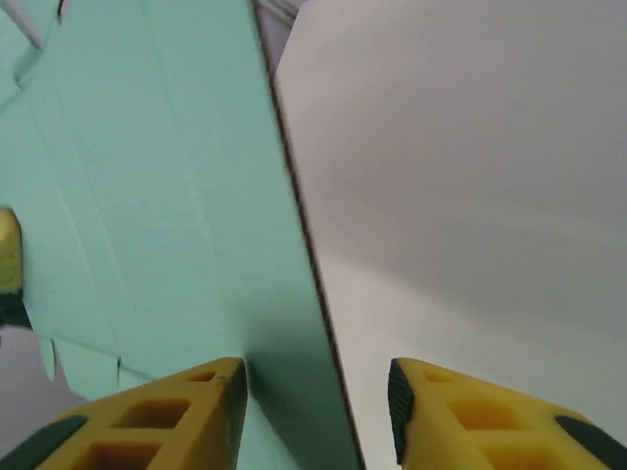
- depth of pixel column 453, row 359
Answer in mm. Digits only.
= 276
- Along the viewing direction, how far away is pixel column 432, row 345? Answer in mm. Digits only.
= 293
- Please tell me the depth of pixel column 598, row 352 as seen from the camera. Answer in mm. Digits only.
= 208
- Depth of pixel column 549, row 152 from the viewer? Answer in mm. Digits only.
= 265
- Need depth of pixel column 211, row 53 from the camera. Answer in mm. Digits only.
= 84
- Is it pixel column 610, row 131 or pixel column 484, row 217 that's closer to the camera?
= pixel column 610, row 131
